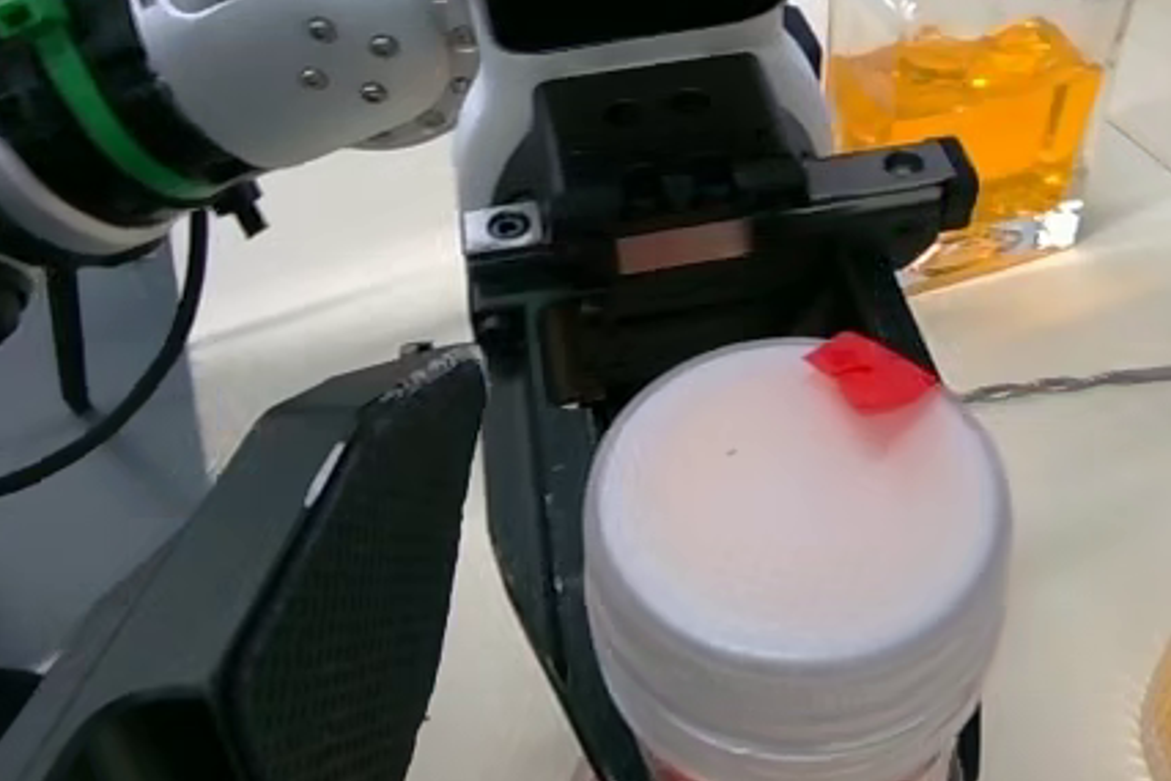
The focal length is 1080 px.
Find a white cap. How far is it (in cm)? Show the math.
Location: (793, 557)
Edges: (588, 572), (1005, 572)
Size in the image = 1005 - 588 = 417 px
Real size ≈ 3.4 cm
Distance from the camera = focal length * real size / size in the image = 1080 * 3.4 / 417 = 8.8 cm
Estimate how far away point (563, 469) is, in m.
0.131
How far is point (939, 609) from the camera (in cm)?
8.3
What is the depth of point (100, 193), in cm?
23.7
